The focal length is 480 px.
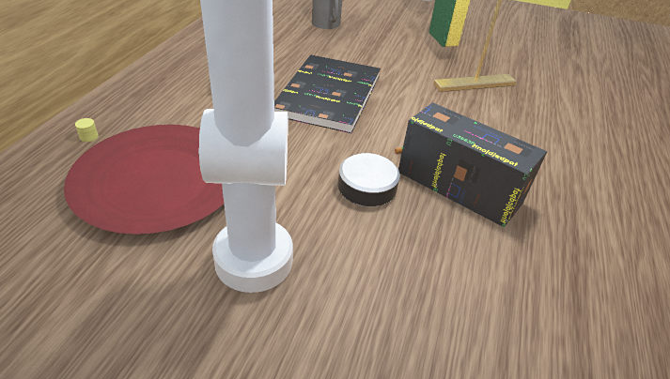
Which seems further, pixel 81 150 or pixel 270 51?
pixel 81 150

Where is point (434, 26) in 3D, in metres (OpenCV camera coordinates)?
(0.205, -0.337, 1.007)

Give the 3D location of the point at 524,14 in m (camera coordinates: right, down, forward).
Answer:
(0.483, -0.446, 1.252)

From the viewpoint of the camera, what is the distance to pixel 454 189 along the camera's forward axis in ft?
2.21

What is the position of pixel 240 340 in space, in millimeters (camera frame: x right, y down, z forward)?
(-100, 159, 495)

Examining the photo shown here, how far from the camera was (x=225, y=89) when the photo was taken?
1.274ft

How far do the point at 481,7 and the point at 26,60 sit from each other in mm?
1084

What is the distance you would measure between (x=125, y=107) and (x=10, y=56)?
0.34 metres

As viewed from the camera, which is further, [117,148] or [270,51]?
[117,148]

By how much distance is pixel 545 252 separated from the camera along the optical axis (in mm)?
624

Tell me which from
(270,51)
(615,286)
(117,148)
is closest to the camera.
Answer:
(270,51)

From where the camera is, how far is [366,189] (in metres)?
0.64

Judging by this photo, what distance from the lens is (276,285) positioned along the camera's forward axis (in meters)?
0.55

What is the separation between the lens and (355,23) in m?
1.14

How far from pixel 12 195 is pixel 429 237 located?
56.3 centimetres

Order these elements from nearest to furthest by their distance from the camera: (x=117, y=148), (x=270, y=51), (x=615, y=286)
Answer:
(x=270, y=51), (x=615, y=286), (x=117, y=148)

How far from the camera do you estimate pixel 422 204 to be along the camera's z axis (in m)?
0.68

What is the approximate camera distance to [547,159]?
30.75 inches

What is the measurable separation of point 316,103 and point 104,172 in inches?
14.04

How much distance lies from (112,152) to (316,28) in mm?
589

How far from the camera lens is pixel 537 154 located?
2.049 ft

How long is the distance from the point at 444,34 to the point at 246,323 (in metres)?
0.72
